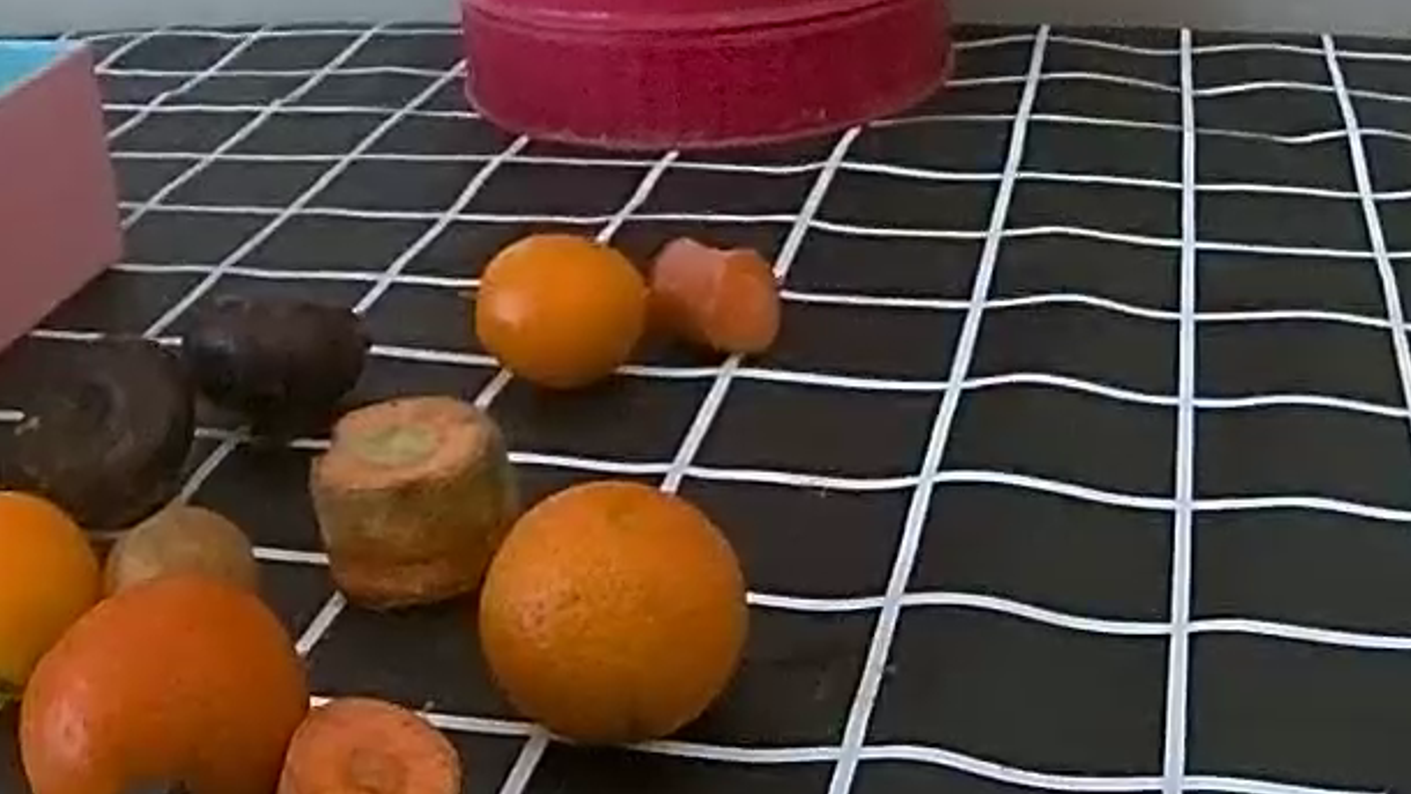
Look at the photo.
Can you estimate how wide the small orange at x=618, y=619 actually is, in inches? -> 1.5 inches
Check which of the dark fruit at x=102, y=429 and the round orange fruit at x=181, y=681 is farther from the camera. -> The dark fruit
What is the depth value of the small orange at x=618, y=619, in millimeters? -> 236 millimeters
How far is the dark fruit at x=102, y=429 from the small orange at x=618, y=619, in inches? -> 4.8 inches
